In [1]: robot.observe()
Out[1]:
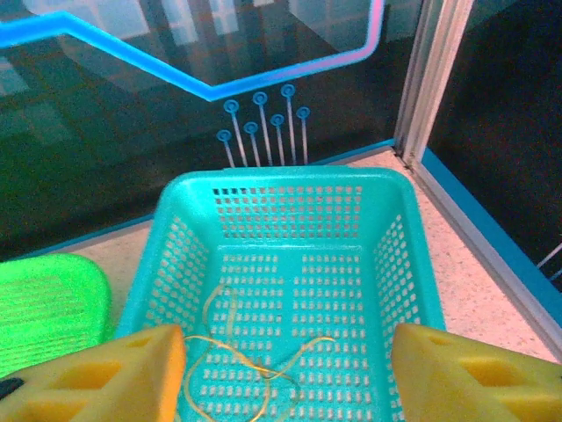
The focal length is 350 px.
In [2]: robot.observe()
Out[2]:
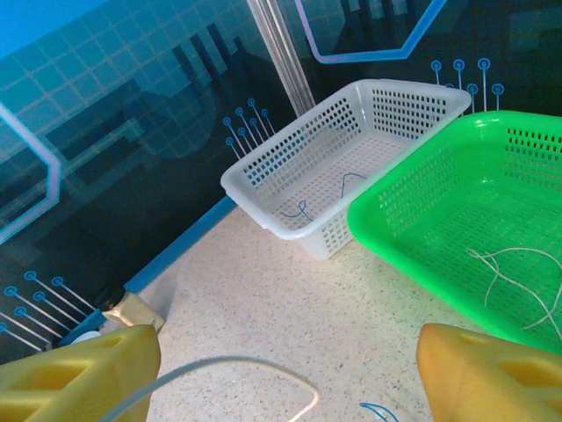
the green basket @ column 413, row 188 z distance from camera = 0.457 metres
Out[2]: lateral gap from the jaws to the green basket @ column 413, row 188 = 0.171 metres to the right
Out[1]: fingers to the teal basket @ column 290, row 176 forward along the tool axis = 0.281 metres
